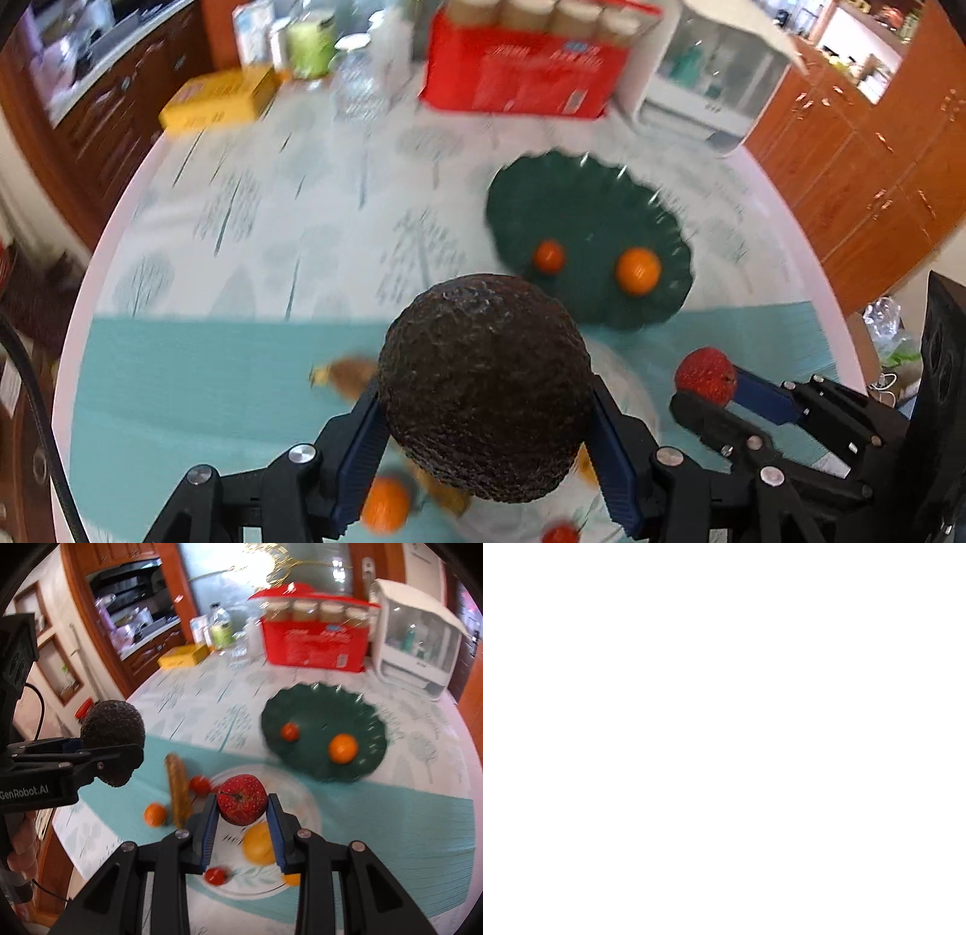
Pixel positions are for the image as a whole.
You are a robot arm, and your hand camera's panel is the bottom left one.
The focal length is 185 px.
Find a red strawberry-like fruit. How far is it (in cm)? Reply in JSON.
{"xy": [242, 799], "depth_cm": 10.2}
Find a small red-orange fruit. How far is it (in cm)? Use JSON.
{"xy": [289, 730], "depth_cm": 29.9}
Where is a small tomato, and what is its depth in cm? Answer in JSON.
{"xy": [199, 784], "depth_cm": 26.7}
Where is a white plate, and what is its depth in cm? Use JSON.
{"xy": [302, 793], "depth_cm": 25.8}
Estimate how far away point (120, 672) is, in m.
1.03
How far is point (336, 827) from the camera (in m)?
0.21
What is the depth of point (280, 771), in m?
0.29
